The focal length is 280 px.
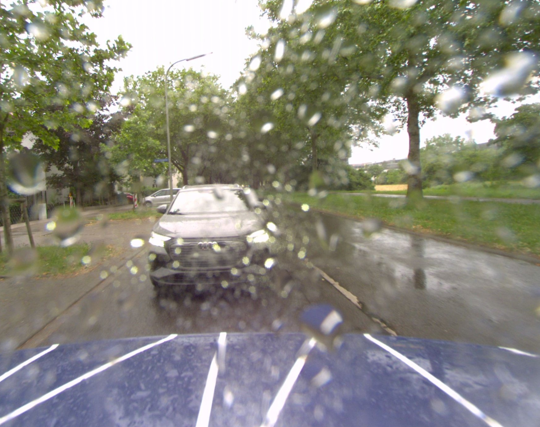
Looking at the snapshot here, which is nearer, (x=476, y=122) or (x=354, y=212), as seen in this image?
(x=476, y=122)

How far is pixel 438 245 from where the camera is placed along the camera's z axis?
7.95 metres

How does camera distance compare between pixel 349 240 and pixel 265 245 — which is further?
pixel 349 240

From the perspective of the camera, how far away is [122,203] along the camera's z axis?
1122 inches

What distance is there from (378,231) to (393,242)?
1.91ft

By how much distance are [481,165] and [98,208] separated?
54250 millimetres

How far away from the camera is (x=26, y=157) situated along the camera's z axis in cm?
2149

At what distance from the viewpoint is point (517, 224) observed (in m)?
9.08

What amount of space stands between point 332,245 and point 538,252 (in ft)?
12.5

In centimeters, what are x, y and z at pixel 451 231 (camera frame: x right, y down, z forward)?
(486, 46, 872)

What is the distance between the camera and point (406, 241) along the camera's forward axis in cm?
953

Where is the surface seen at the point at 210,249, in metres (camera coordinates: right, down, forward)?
(-0.83, 0.48, 3.74)

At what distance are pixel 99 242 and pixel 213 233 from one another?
258 inches

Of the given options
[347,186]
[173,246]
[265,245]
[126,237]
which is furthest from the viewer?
[347,186]

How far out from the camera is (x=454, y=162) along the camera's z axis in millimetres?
49719

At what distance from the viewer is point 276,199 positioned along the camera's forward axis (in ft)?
99.6

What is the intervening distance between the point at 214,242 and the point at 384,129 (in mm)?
30411

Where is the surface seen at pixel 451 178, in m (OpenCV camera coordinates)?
(27.94, -5.77, 49.52)

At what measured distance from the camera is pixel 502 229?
8.46 metres

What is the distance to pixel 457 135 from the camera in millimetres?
78610

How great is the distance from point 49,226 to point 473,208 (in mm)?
19081

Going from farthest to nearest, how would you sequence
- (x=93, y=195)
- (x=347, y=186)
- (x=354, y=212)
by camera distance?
(x=347, y=186) → (x=93, y=195) → (x=354, y=212)

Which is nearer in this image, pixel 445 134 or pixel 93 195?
pixel 93 195
